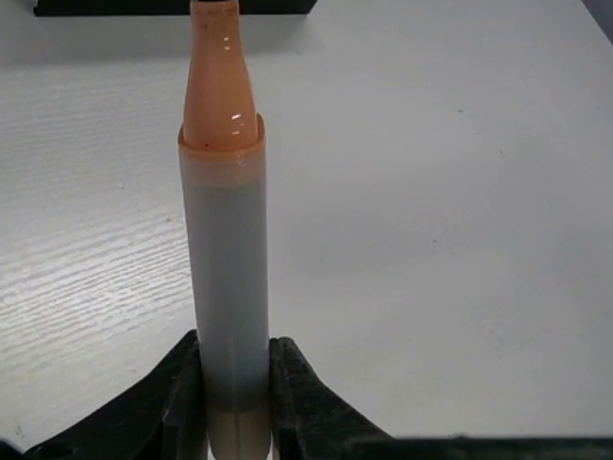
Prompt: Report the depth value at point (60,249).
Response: About 24.5 cm.

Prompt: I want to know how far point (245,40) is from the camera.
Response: About 36.9 cm.

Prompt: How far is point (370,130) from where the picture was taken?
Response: About 38.8 cm.

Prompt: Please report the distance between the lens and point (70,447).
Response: About 7.2 cm.

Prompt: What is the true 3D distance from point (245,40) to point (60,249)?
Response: About 19.1 cm.

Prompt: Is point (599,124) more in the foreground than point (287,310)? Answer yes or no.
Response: No.

